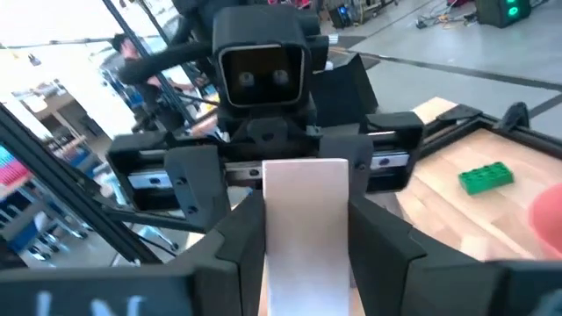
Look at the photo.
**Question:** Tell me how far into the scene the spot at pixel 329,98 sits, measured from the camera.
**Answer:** 2.41 m.

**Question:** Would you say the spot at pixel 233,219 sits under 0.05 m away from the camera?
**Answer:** No.

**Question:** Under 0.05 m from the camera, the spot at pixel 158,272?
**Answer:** Yes.

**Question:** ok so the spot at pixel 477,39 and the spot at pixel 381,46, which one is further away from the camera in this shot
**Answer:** The spot at pixel 381,46.

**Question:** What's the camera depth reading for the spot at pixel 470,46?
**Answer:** 2.74 m.

